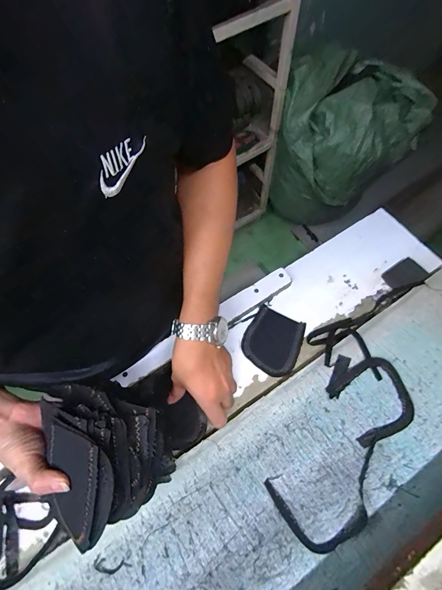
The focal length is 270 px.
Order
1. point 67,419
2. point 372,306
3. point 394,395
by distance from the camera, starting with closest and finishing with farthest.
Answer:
point 67,419
point 394,395
point 372,306

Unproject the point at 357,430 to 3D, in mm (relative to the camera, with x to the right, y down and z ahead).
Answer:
(193, 191, 388)

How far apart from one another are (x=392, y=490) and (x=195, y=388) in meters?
0.289

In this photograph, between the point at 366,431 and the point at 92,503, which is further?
the point at 366,431

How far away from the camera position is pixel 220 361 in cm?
37.5

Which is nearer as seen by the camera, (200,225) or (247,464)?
(200,225)

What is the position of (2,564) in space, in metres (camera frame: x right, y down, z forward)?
(-0.289, 0.356, 0.363)

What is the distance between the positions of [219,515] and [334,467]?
16.5 cm

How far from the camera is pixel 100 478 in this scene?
0.838ft

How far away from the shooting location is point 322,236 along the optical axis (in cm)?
176.3

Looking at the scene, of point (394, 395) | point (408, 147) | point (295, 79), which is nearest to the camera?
point (394, 395)

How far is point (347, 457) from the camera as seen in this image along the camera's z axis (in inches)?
14.73

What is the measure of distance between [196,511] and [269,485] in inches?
3.96

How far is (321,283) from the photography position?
1.700 feet

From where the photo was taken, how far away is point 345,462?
1.219ft

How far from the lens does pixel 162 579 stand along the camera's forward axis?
0.331m

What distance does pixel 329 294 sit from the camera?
0.509 m

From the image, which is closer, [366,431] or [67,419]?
[67,419]

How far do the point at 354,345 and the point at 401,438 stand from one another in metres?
0.137

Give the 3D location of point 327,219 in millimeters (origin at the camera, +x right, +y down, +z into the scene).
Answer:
(654, -463, 1689)

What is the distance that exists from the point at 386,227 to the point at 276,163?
0.953 meters

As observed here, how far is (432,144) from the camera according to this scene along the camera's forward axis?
3.807ft

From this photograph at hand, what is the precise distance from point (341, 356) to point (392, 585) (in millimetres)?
245
